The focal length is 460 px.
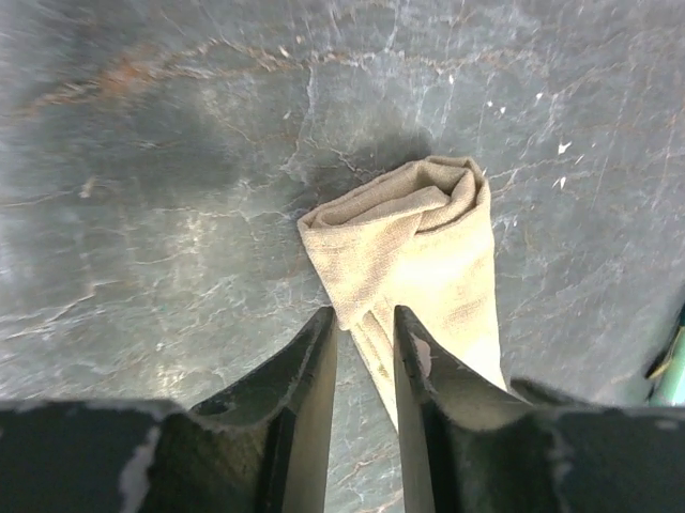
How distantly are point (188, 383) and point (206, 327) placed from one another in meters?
0.030

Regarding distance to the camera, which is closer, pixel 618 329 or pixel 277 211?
pixel 277 211

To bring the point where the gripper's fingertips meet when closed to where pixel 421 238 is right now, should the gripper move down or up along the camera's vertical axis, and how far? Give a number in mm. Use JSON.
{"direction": "up", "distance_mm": 27}

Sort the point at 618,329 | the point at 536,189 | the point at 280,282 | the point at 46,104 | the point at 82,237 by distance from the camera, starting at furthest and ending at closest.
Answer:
the point at 618,329, the point at 536,189, the point at 280,282, the point at 82,237, the point at 46,104

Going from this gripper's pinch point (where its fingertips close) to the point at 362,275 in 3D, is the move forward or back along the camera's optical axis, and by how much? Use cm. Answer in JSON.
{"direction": "forward", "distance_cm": 4.7}

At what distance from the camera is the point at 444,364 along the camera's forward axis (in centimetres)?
9.4

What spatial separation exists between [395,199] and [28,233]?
0.130m

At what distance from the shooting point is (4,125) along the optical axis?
133 mm

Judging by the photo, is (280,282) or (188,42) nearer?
(188,42)

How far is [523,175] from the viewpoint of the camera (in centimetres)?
26.0

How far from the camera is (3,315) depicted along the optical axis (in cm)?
15.7

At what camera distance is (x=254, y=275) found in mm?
199

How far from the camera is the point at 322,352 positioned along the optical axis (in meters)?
0.111

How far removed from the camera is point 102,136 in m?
0.146

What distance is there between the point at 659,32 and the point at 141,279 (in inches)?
12.16

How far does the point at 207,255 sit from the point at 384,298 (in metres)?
0.083

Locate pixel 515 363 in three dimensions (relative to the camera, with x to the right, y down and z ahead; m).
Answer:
(0.142, 0.088, 0.371)

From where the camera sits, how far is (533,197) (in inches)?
10.82

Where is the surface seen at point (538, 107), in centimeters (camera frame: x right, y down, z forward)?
(10.4, -7.9, 23.8)

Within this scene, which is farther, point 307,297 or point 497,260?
point 497,260

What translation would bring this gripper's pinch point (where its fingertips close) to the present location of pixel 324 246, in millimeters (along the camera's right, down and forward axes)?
(-14, -23, 38)

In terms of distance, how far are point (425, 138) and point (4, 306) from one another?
0.172 meters

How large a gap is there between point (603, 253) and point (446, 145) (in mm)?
218

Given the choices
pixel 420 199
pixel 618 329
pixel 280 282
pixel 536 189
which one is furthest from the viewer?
pixel 618 329

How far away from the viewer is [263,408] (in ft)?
0.240

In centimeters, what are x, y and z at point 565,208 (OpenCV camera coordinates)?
(14.9, -3.2, 29.9)

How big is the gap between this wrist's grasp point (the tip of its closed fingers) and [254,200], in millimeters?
67
